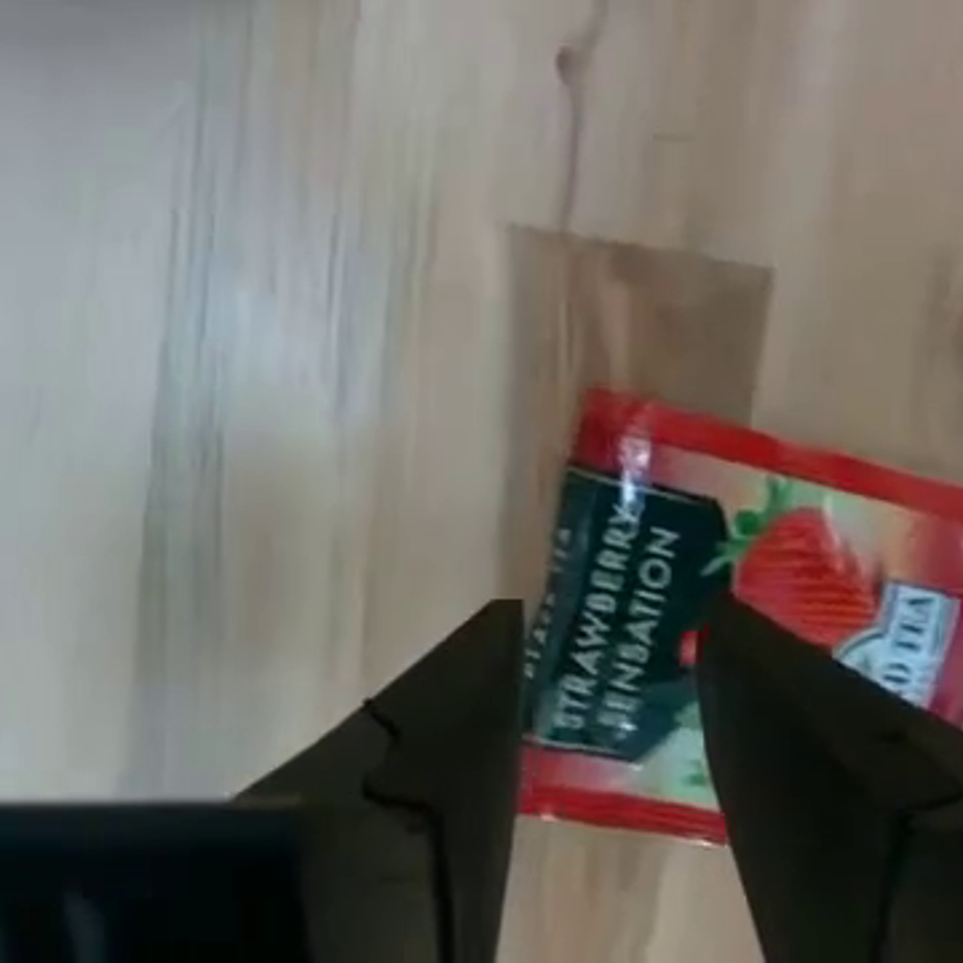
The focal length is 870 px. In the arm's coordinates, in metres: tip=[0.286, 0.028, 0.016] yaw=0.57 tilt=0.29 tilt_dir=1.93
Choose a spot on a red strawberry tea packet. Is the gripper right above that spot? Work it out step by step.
Red strawberry tea packet: at (873, 552)
Going straight down, the gripper lands at: (596, 607)
Gap right in the image ≈ 0.043 m
Gap up in the image ≈ 0.008 m
Image right, in the arm's axes = (cos(yaw), sin(yaw)) = (cos(0.57), sin(0.57)) = (0.842, 0.540)
Image up, in the arm's axes = (-sin(yaw), cos(yaw)) = (-0.540, 0.842)
Move = gap right × image right + gap up × image up = 0.043 × (0.842, 0.540) + 0.008 × (-0.540, 0.842) = (0.032, 0.030) m
Goal = tip + move = (0.286, 0.028) + (0.032, 0.030) = (0.318, 0.058) m
Length of the move = √(0.032² + 0.030²) = 0.044 m
Lined up (within 0.02 m)? 0.044 ≥ 0.02, so no
